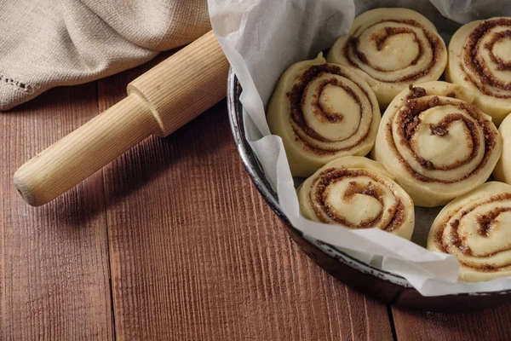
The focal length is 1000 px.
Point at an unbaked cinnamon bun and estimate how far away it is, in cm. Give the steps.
Position in the image: (437, 142)
Edge pixels: (391, 103), (483, 182)
Apparent size = sqrt((483 - 391)^2 + (182 - 103)^2) = 121 px
Physical size: about 7.2 cm
Distance from the camera = focal length * physical size / apparent size = 1000 * 7.2 / 121 = 59.5 cm
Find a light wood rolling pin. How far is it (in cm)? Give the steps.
Position in the image: (131, 120)
Edge pixels: (22, 193), (225, 57)
Apparent size = sqrt((225 - 22)^2 + (193 - 57)^2) = 244 px
Physical size: about 15.4 cm
Distance from the camera = focal length * physical size / apparent size = 1000 * 15.4 / 244 = 63.1 cm
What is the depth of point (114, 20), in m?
0.686
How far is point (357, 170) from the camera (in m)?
0.589
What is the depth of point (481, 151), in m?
0.598
